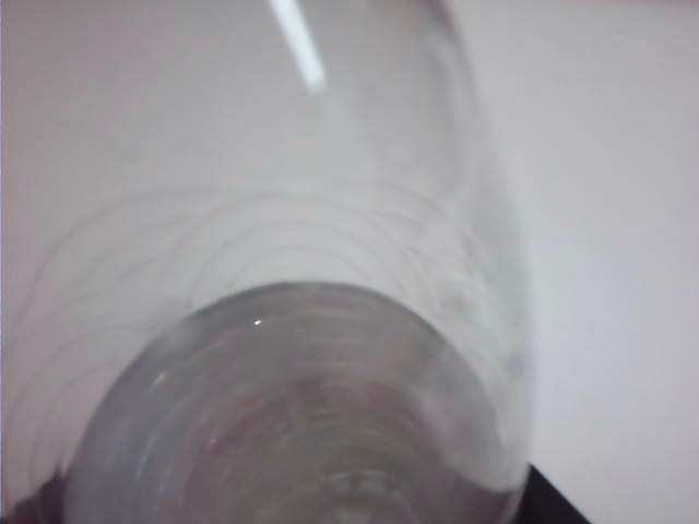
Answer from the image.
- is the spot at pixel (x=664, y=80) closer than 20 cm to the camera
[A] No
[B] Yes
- A
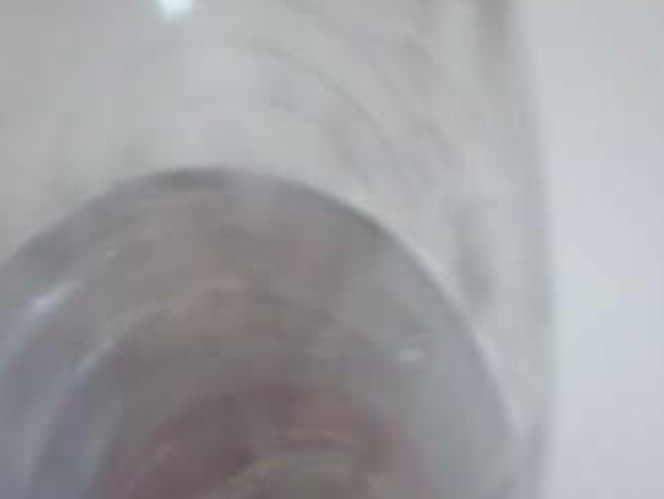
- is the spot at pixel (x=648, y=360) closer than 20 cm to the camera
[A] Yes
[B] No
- B
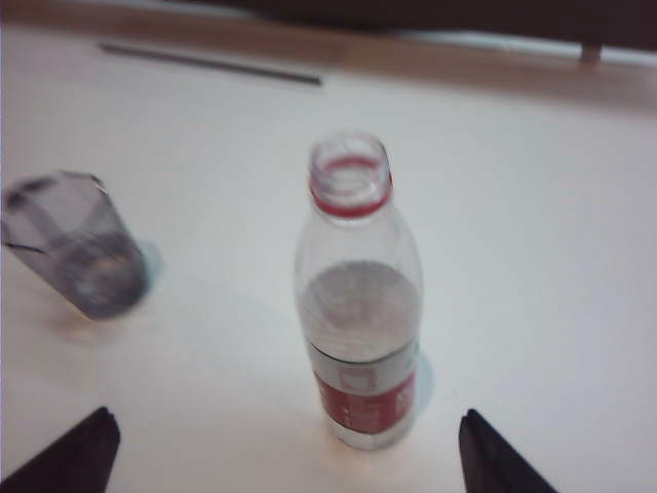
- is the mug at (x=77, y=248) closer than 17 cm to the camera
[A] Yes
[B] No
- B
